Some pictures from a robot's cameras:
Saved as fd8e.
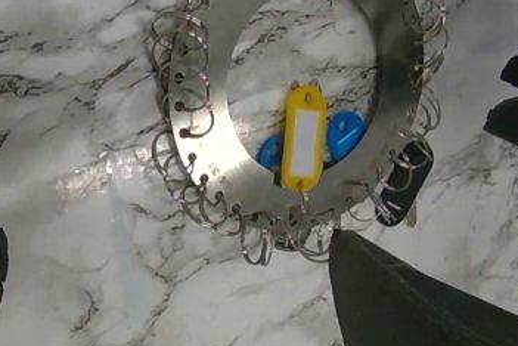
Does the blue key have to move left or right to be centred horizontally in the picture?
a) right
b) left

b

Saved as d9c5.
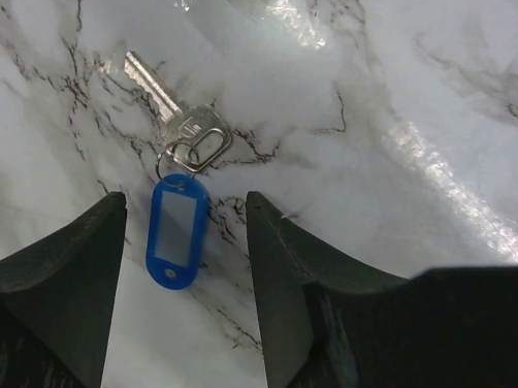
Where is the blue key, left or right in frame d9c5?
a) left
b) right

a

